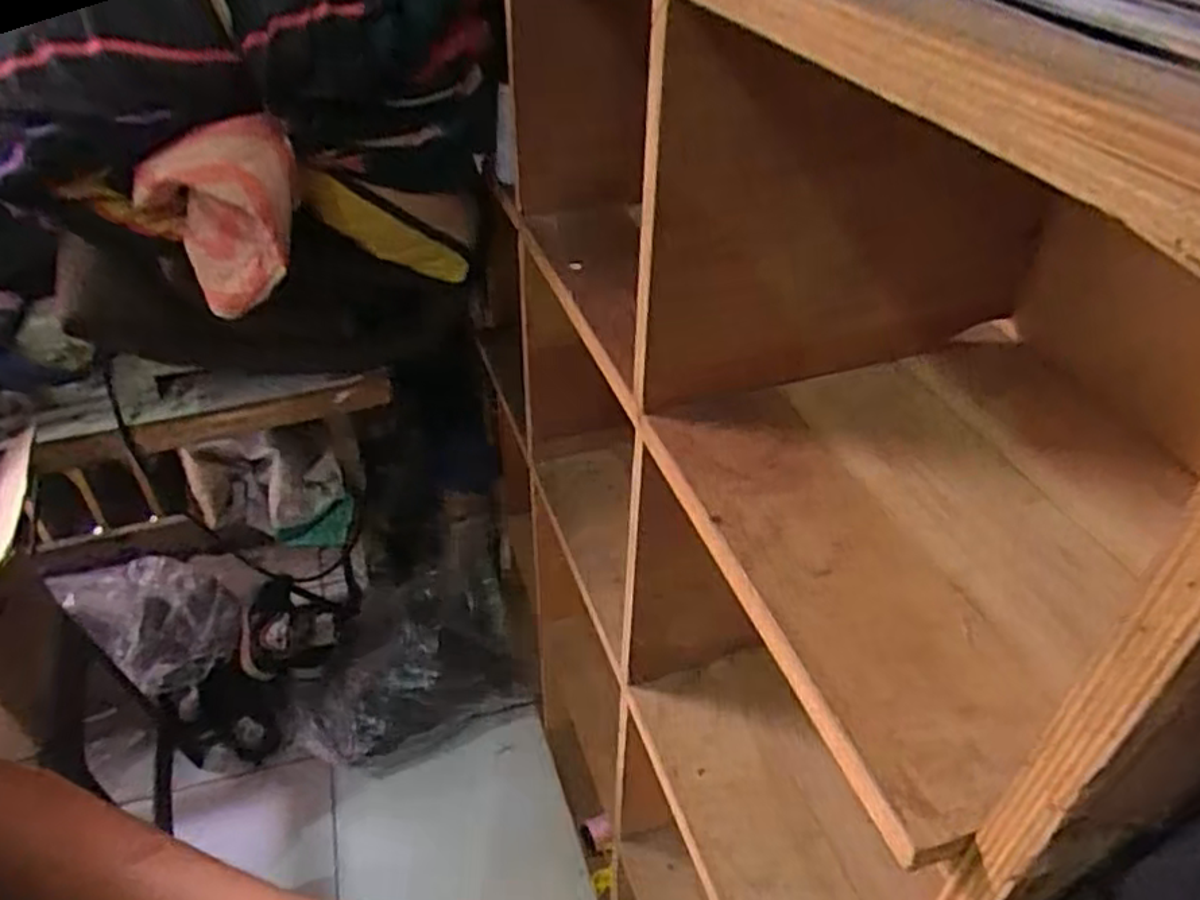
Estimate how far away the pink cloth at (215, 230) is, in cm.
72.8
